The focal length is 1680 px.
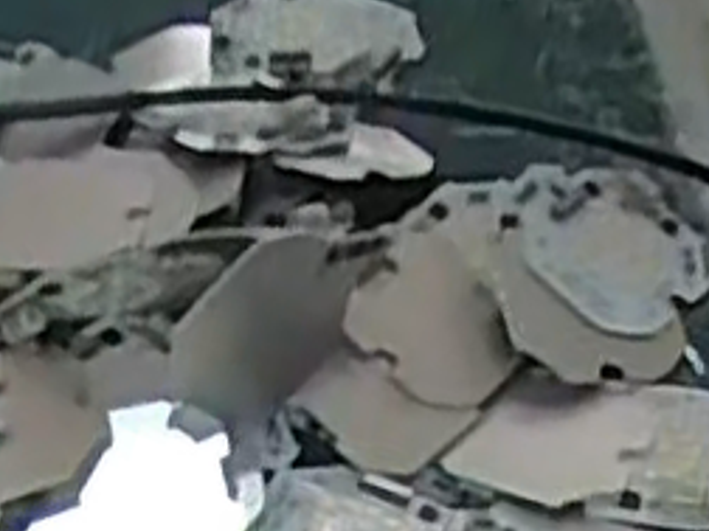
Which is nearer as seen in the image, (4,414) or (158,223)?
(4,414)

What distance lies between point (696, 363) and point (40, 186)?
173mm

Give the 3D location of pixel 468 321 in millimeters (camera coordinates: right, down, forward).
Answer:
(29, 14, 422)

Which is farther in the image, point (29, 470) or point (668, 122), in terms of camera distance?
point (668, 122)

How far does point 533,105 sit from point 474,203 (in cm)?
4.6

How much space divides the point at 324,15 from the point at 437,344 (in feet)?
0.465

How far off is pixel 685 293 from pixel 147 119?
0.496 feet

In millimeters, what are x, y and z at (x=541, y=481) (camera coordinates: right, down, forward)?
(44, 50, 388)

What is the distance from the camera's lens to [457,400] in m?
0.404

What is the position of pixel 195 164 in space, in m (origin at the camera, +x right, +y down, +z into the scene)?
(-0.041, -0.026, 0.442)

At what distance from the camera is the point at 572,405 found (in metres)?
0.411

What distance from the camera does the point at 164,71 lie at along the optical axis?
0.486m

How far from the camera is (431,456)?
1.289ft

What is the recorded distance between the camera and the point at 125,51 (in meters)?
0.497

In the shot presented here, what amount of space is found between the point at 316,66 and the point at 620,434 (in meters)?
0.156

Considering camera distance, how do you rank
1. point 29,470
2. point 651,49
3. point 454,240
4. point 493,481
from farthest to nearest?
point 651,49 → point 454,240 → point 493,481 → point 29,470

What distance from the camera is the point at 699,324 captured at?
42.8 centimetres

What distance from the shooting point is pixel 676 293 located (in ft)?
1.419

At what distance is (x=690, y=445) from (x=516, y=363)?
1.90 inches

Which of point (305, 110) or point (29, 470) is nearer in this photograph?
point (29, 470)

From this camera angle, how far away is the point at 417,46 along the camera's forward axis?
1.649 feet

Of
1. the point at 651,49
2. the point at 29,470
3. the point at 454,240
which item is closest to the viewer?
the point at 29,470

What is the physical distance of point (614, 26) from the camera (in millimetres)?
505
